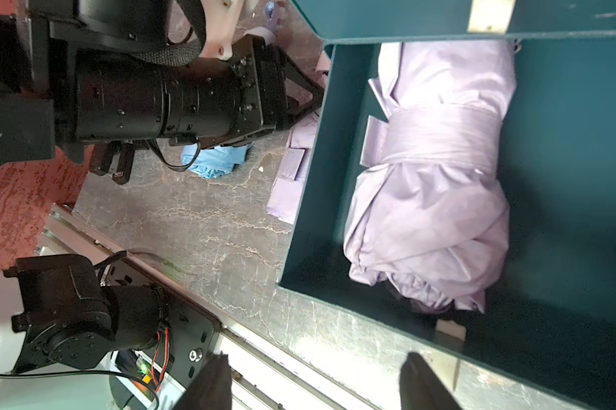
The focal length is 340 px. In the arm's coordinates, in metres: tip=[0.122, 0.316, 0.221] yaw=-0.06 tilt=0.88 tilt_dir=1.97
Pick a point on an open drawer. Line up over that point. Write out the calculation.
Open drawer: at (590, 178)
Going straight down, the gripper lands at: (437, 324)
Gap right in the picture ~ 0.100 m
Gap up in the picture ~ 0.077 m
Picture right, in the arm's axes = (cos(yaw), sin(yaw)) = (cos(-0.06), sin(-0.06)) = (0.998, -0.060)
Picture up, in the arm's axes = (-sin(yaw), cos(yaw)) = (0.060, 0.998)
Move = gap right * picture right + gap up * picture up = 0.100 * (0.998, -0.060) + 0.077 * (0.060, 0.998) = (0.104, 0.071) m
Goal = tip + move = (0.122, 0.316) + (0.104, 0.071) = (0.226, 0.387) m
Distance to move = sqrt(0.104**2 + 0.071**2) = 0.126 m
Lined up before the move (within 0.02 m)? 0.126 >= 0.02, so no
